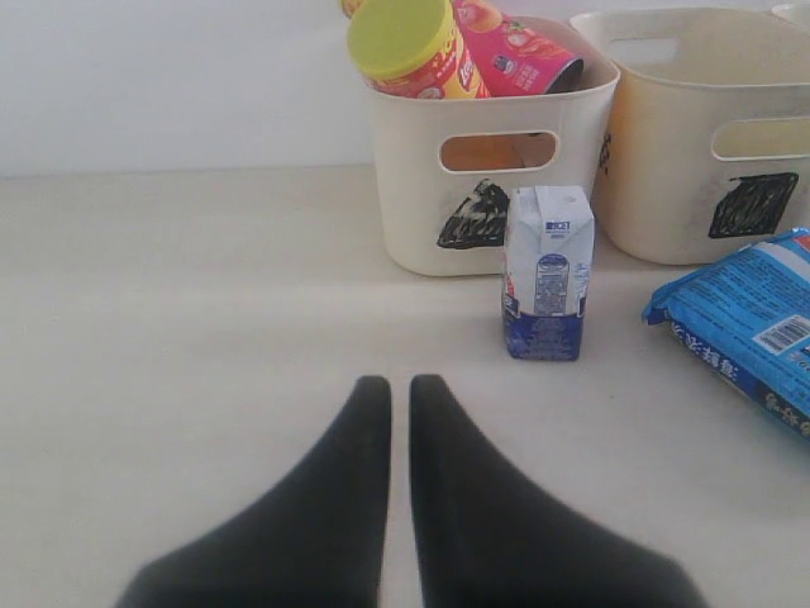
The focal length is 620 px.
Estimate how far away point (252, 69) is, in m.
0.631
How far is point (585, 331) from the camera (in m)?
0.427
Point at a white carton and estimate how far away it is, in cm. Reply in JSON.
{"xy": [549, 224], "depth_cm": 34.6}
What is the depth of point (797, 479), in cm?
31.9
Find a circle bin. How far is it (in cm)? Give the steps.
Position in the image: (443, 209)
Endpoints: (380, 208), (613, 95)
Size in pixels = sqrt((613 - 380)^2 + (208 - 95)^2) = 259 px
Real size ≈ 18.0 cm
Distance from the camera = focal length * real size / size in pixels = 620 * 18.0 / 259 = 43.1 cm
